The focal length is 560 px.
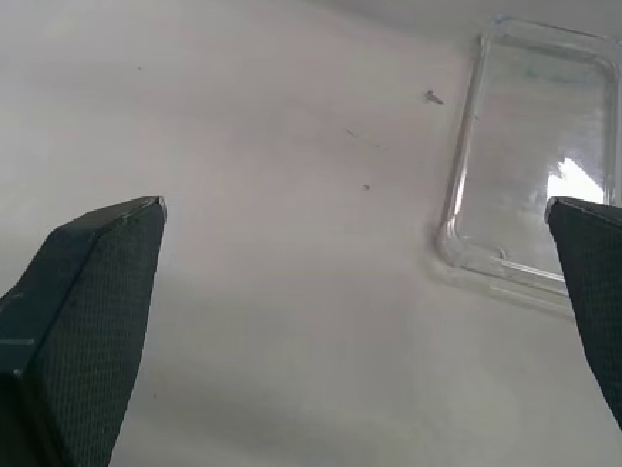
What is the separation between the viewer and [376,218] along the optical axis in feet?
0.637

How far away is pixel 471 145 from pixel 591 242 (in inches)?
5.02

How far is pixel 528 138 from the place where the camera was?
8.37 inches

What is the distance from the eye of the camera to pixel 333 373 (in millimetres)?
165

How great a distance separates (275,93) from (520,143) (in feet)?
0.317

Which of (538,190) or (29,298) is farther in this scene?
(538,190)

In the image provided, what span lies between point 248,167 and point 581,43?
155 mm

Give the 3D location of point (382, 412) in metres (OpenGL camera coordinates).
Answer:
(0.020, -0.050, -0.160)

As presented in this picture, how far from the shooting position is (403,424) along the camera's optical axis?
15.9 cm

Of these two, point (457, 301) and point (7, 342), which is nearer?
point (7, 342)

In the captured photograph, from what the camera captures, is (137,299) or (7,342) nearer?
(7,342)

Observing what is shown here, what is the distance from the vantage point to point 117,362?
79 millimetres

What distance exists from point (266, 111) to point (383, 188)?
0.183 feet

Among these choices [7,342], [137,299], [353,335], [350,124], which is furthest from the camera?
[350,124]

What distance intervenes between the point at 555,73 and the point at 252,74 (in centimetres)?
12.6

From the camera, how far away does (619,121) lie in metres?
0.217

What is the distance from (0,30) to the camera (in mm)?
230

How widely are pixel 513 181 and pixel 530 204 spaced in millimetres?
11

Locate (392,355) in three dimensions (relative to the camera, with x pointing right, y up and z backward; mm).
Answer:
(24, -36, -169)

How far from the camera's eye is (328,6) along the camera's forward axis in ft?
0.812

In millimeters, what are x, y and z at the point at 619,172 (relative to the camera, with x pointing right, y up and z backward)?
(114, 22, -205)

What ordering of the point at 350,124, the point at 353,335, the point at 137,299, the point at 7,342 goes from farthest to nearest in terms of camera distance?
the point at 350,124 → the point at 353,335 → the point at 137,299 → the point at 7,342

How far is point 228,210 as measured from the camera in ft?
0.633
